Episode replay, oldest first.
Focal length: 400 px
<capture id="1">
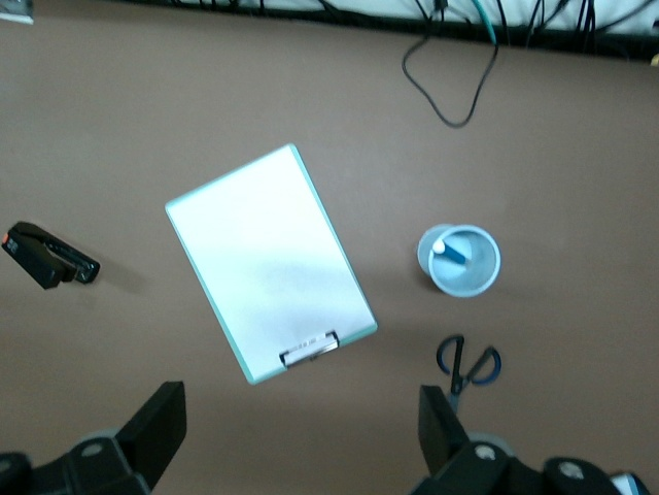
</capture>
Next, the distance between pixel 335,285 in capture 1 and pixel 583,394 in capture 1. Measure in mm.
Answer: 412
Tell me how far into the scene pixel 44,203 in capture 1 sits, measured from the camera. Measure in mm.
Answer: 623
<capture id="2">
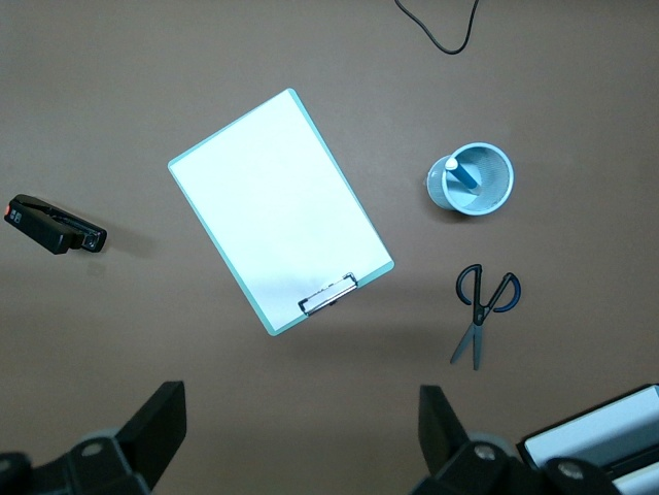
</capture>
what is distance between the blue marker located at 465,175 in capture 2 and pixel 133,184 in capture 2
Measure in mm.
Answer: 487
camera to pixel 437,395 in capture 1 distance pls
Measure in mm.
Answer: 136
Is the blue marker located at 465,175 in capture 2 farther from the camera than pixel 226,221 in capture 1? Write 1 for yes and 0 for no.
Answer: 0
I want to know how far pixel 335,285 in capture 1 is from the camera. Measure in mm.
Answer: 606
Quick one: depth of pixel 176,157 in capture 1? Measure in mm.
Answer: 607
